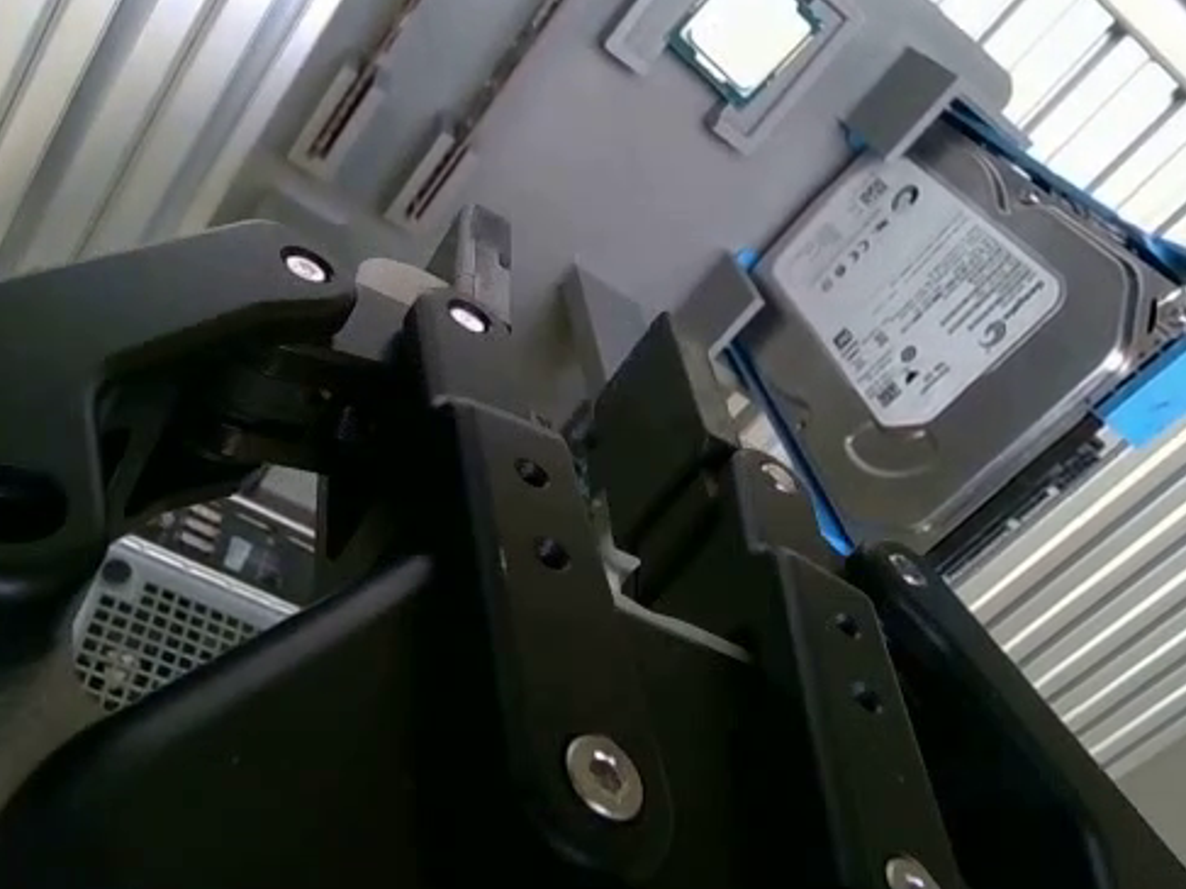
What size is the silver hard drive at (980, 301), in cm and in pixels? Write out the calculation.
Actual size ≈ 10.0 cm
Opposite edges: (819, 483), (1068, 202)
Size in the image = sqrt((1068 - 819)^2 + (483 - 202)^2) = 375 px
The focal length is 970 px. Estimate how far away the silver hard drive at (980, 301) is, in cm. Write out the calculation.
Depth = focal length * actual size / size in the image = 970 * 10.0 / 375 = 25.9 cm
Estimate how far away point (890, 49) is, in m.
0.320
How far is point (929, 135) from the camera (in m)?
0.307
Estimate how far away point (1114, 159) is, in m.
0.359
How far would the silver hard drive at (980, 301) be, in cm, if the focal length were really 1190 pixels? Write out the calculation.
Depth = focal length * actual size / size in the image = 1190 * 10.0 / 375 = 31.7 cm
